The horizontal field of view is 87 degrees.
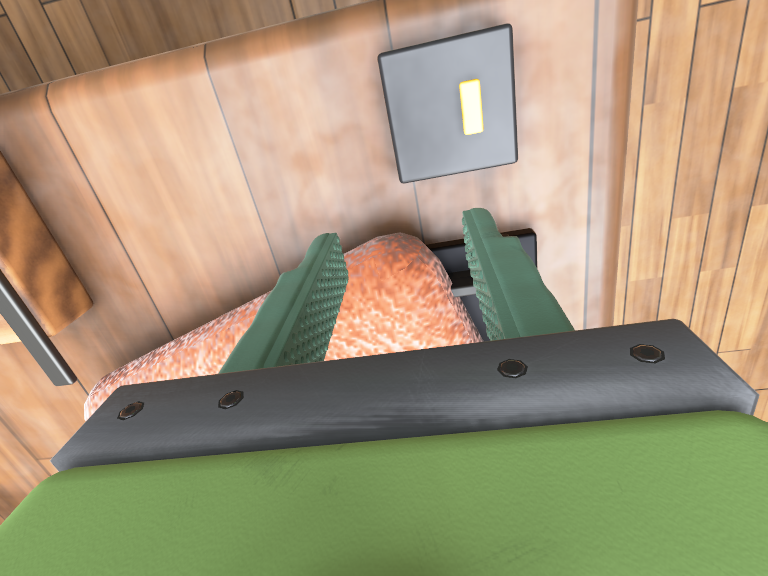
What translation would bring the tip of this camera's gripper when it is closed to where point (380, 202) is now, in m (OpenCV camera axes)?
(-0.011, -0.044, 0.114)

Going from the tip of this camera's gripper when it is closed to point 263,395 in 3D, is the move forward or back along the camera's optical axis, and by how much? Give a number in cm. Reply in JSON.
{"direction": "back", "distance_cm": 11.1}

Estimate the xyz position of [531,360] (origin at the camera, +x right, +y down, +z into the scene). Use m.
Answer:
(0.025, 0.012, 0.068)

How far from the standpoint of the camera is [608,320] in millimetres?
337

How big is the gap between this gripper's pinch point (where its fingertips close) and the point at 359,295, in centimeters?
8.4

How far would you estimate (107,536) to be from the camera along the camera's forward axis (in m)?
0.053

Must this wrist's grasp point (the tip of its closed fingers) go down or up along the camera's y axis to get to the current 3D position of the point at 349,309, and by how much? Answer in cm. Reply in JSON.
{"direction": "down", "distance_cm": 3.3}

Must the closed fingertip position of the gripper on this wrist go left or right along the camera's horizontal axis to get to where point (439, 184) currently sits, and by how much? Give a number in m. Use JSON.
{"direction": "right", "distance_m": 0.031}

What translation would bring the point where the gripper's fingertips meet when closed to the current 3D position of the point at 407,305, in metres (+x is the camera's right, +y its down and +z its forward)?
(0.007, 0.030, 0.076)

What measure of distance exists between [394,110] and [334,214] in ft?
0.291

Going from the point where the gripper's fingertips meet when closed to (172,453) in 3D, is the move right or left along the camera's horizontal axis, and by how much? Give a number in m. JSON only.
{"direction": "left", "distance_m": 0.043}

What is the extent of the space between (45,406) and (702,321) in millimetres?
1455

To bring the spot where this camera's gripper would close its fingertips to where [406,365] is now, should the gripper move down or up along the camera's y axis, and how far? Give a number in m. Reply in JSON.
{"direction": "down", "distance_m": 0.033}

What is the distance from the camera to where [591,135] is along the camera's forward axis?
0.880ft

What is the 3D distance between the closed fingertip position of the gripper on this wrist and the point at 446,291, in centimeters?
9.8

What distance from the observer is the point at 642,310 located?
3.769 ft

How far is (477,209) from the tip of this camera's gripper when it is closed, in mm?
37

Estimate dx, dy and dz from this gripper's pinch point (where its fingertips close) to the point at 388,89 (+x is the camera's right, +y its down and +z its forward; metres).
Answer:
(-0.006, -0.100, 0.060)

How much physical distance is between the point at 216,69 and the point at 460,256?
206 millimetres

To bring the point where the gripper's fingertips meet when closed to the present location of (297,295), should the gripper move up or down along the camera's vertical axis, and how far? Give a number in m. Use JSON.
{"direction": "down", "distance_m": 0.022}
